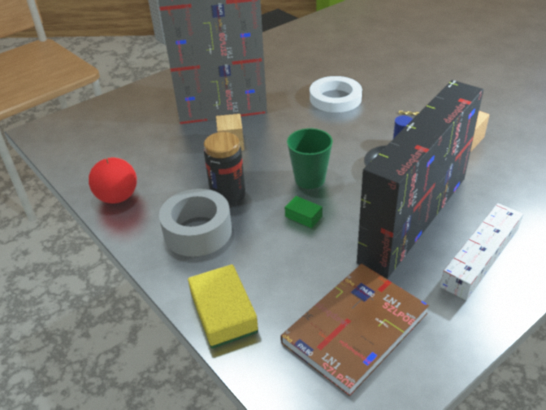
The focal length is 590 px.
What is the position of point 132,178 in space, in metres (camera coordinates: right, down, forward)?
(-0.249, -0.047, 1.052)

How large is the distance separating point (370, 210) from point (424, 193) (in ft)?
0.359

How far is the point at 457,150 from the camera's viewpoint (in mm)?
965

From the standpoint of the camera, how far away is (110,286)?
6.454 ft

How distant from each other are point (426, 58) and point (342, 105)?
0.328 meters

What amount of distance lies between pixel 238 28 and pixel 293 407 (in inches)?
28.57

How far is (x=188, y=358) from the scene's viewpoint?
174.1cm

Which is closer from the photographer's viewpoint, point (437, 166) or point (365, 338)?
point (365, 338)

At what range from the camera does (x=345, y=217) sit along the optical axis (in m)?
1.023

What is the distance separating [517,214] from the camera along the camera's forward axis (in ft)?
3.128

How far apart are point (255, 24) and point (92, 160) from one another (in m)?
0.419

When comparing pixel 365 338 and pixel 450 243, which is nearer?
pixel 365 338

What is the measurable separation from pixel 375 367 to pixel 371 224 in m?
0.203

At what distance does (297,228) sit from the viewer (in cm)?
100.7

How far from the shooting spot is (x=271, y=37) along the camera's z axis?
1.568 metres

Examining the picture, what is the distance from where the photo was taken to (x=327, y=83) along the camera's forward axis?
1333mm

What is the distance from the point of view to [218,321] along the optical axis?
820 mm

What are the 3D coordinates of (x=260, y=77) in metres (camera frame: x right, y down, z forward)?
(-0.026, -0.264, 1.227)

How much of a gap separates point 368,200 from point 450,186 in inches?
9.85

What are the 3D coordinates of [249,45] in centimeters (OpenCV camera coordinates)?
(-4.8, -31.7, 117.7)
